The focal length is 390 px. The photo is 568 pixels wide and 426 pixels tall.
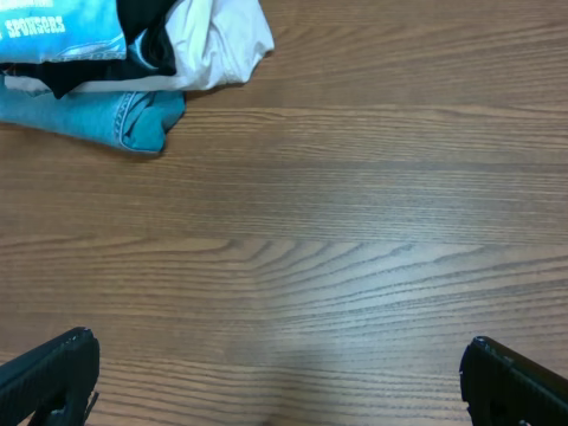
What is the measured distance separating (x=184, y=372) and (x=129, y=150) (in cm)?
23.2

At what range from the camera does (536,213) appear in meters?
0.38

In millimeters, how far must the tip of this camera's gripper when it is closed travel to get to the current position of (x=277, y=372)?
277

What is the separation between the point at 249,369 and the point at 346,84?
32.9cm

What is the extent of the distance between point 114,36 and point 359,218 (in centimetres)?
29.2

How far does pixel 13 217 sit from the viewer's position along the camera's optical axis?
0.42m

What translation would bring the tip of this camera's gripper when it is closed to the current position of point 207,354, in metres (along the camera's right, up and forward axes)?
(-0.070, -0.098, 0.263)

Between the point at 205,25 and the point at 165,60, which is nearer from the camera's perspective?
the point at 165,60

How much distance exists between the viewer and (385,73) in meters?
0.45

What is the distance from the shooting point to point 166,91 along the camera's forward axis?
1.456 feet

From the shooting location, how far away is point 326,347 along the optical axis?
0.35 m

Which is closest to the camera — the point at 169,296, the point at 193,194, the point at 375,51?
the point at 169,296

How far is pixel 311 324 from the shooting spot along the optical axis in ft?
1.18

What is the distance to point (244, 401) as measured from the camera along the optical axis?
13.46 inches

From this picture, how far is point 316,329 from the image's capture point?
0.36 metres

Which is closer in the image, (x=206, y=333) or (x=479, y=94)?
(x=206, y=333)

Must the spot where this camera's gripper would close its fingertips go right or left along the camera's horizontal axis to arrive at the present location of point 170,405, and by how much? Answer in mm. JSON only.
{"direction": "left", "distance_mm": 101}

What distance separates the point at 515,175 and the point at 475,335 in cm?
17.2

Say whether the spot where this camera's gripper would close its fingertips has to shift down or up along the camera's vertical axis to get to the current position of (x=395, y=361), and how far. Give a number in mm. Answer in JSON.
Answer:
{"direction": "down", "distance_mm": 100}

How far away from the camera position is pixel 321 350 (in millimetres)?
352

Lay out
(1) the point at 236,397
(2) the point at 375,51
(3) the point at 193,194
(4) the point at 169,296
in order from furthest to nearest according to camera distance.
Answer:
(2) the point at 375,51
(3) the point at 193,194
(4) the point at 169,296
(1) the point at 236,397

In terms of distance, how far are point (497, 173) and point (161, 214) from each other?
1.170ft

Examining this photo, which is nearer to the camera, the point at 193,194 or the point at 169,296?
the point at 169,296

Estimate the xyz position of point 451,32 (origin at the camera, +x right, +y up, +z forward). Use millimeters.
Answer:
(205, 221, 468)

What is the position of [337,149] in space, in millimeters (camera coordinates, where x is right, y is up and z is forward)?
(59, 69, 423)

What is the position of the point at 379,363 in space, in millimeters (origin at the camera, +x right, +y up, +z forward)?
(86, -136, 345)

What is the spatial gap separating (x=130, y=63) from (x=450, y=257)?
380 millimetres
